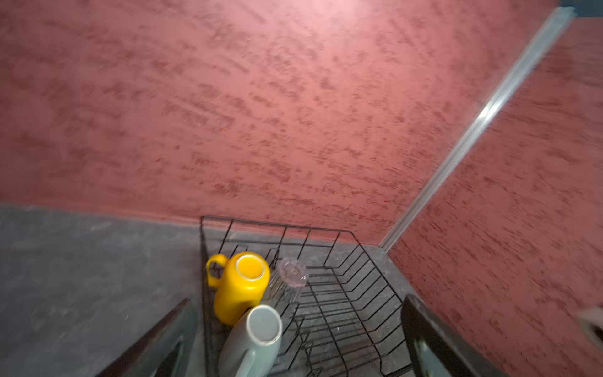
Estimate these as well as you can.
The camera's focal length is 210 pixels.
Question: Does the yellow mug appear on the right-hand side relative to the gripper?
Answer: Nope.

